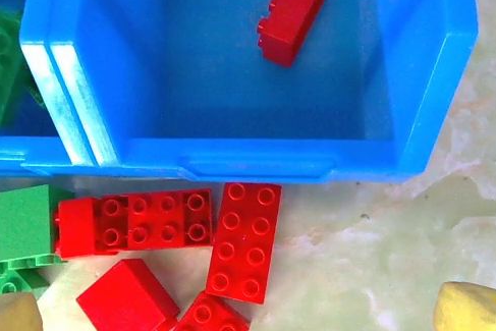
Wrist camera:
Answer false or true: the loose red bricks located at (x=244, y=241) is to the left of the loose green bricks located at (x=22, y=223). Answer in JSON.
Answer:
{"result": "false"}
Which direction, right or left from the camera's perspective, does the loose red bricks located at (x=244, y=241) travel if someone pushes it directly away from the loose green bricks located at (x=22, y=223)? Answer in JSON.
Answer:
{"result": "right"}
